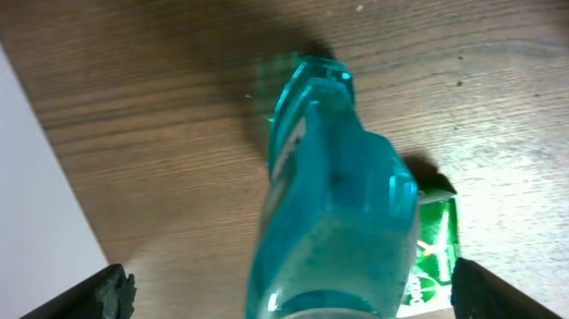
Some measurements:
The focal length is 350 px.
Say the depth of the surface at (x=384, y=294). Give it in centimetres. 7.7 cm
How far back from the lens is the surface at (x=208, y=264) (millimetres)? 255 mm
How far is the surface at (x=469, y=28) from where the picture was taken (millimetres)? 177 mm
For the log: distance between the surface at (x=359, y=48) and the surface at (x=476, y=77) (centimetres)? 6.5 cm
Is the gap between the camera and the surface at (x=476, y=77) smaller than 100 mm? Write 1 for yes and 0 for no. 0
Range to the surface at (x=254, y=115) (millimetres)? 202 mm
